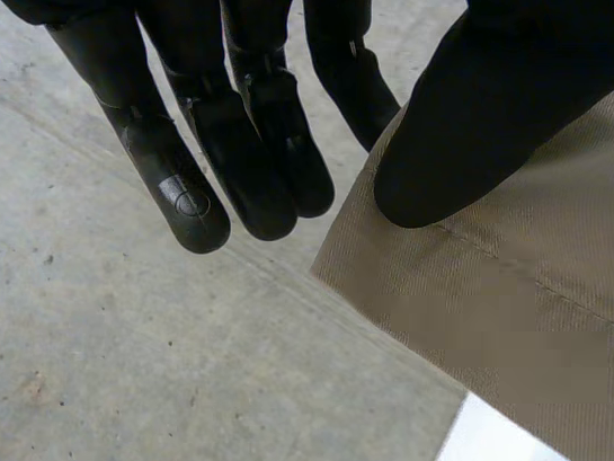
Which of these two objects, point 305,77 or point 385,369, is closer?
point 385,369

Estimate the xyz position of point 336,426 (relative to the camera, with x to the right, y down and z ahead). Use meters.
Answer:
(0.032, 0.216, 0.478)

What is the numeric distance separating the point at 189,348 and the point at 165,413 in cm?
7.1

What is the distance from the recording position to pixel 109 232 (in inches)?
20.75

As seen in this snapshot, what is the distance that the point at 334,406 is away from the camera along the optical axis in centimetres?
48.4

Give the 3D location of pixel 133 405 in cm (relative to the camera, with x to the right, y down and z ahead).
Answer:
(-18.5, 18.7, 46.9)

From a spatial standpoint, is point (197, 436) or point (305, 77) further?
point (305, 77)

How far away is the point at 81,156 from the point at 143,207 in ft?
0.344

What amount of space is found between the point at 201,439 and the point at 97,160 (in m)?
0.353

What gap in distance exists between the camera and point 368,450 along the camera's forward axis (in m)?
0.472

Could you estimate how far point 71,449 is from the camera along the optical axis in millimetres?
451

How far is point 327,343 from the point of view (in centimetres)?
50.6

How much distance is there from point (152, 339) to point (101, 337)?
0.180 ft

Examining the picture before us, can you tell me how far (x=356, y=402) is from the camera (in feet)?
1.599

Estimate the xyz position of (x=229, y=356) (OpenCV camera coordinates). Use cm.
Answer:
(-8.7, 14.1, 49.3)

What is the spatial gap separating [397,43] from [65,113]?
463 millimetres

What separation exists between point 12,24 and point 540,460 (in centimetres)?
78.0

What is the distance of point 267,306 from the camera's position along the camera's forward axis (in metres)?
0.514

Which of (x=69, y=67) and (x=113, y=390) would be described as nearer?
(x=113, y=390)

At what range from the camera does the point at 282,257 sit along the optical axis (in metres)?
0.535

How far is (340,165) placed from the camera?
1.904 ft
